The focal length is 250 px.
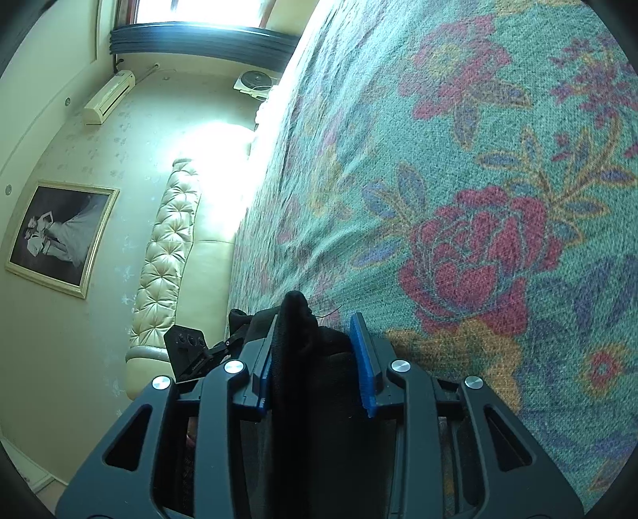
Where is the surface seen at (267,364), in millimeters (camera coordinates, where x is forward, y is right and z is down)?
(82, -19, 38)

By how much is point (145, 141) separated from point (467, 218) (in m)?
2.368

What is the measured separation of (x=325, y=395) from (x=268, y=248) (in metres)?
0.361

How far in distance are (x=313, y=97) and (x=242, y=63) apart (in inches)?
103.07

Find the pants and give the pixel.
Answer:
(297,343)

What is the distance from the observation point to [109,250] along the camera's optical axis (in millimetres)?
1231

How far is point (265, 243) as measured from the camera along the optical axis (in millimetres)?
467

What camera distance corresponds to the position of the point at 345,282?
15.8 cm

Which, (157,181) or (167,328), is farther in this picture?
(157,181)

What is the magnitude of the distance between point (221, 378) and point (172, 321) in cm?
122.4

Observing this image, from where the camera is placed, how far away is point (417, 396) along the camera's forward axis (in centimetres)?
6.1

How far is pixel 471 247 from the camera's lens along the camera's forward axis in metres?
0.076

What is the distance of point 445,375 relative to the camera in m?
0.075

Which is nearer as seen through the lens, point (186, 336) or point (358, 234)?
point (358, 234)

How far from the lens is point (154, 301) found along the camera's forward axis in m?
1.065

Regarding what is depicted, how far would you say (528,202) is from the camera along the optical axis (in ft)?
0.180

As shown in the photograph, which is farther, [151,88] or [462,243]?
[151,88]

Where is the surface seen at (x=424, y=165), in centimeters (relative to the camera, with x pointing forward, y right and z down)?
(10.4, 5.0, -4.5)
